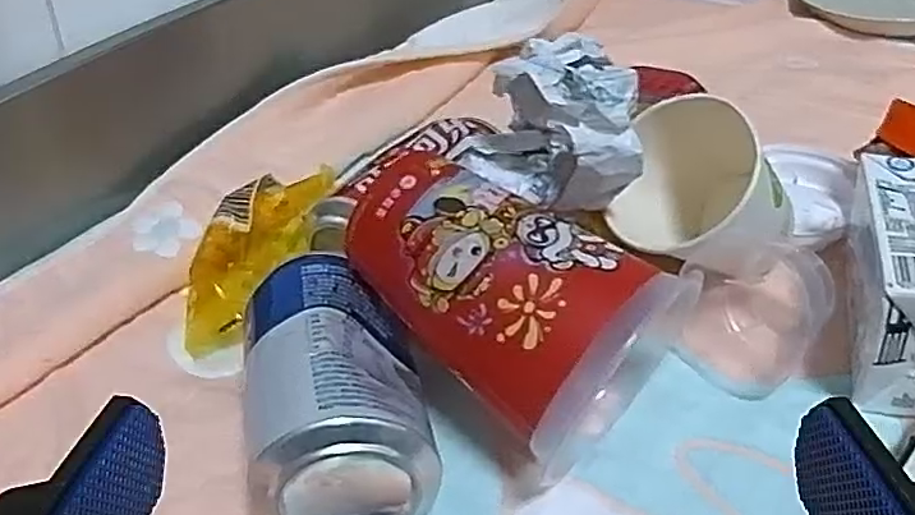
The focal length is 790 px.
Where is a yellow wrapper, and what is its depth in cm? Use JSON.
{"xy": [249, 252], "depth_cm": 36.5}
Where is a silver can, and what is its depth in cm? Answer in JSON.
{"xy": [332, 399], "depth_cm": 23.9}
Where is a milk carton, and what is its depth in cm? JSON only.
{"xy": [914, 277], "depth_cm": 25.7}
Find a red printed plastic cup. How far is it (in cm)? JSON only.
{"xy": [511, 297], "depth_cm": 25.1}
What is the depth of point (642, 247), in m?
0.32
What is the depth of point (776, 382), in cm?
30.9
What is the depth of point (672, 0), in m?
0.72
